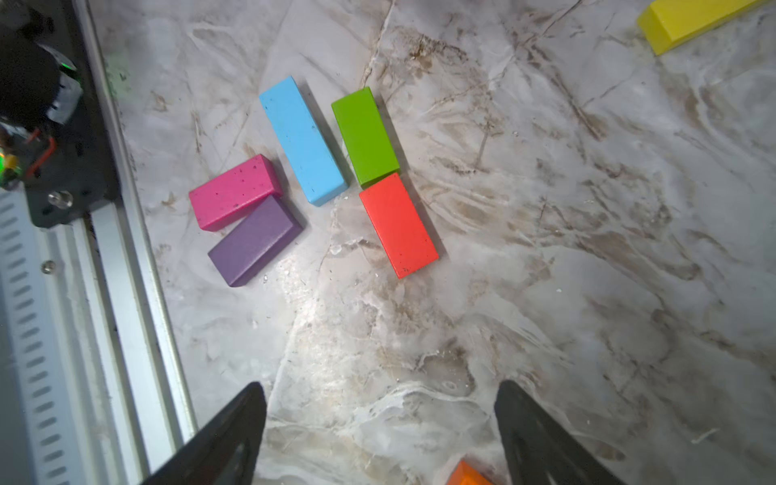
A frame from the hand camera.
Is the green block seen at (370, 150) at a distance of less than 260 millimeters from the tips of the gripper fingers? Yes
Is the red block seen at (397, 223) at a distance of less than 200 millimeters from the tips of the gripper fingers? Yes
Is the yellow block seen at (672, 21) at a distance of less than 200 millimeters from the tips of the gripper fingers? No
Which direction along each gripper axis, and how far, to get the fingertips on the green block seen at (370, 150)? 10 millimeters left; 56 millimeters up; 128 millimeters forward
